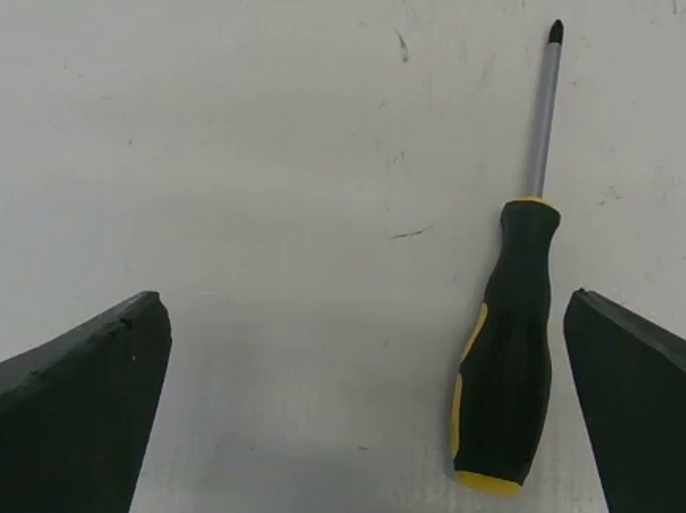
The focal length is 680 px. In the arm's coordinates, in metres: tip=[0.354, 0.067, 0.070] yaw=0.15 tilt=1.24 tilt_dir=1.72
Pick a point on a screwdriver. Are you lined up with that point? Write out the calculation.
Screwdriver: pixel (501, 384)
Going straight down, the gripper lands at: (371, 350)
Offset right in the image ~ 0.034 m
Offset up in the image ~ -0.013 m
Image right, in the arm's axes = (cos(yaw), sin(yaw)) = (cos(0.15), sin(0.15)) = (0.989, 0.149)
Image up, in the arm's axes = (-sin(yaw), cos(yaw)) = (-0.149, 0.989)
Move = offset right * image right + offset up * image up = 0.034 * (0.989, 0.149) + (-0.013) * (-0.149, 0.989) = (0.036, -0.008) m
New position = tip + move = (0.354, 0.067) + (0.036, -0.008) = (0.390, 0.059) m
Length of the move = sqrt(0.036**2 + (-0.008)**2) = 0.037 m
Lined up (within 0.02 m)? 0.037 >= 0.02, so no
